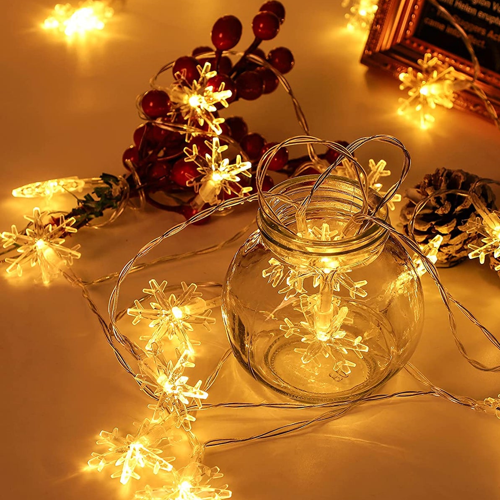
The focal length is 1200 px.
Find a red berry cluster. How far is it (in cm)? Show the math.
Position in the image: (235, 78)
Edge pixels: (146, 196), (282, 6)
Size in pixels = √((282 - 146)² + (196 - 6)²) = 234 px
Real size ≈ 12.5 cm
Distance = focal length × real size / size in pixels = 1200 × 12.5 / 234 = 64.1 cm
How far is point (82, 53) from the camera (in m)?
0.767
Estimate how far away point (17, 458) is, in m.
0.520
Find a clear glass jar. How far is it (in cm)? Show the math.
Position in the image: (322, 296)
Edge pixels: (303, 176), (338, 400)
Size in pixels = √((338 - 303)² + (400 - 176)²) = 227 px
Real size ≈ 10.2 cm
Distance = focal length × real size / size in pixels = 1200 × 10.2 / 227 = 53.9 cm
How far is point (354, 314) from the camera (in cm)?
56.4
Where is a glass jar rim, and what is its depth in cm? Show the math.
Position in the image: (326, 189)
Edge pixels: (258, 212), (387, 217)
Size in pixels = √((387 - 258)² + (217 - 212)²) = 129 px
Real size ≈ 5.6 cm
Distance = focal length × real size / size in pixels = 1200 × 5.6 / 129 = 52.1 cm
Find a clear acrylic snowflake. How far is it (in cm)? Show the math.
Position in the image: (314, 272)
Edge pixels: (262, 272), (366, 281)
Size in pixels = √((366 - 262)² + (281 - 272)²) = 104 px
Real size ≈ 4.6 cm
Distance = focal length × real size / size in pixels = 1200 × 4.6 / 104 = 53.1 cm
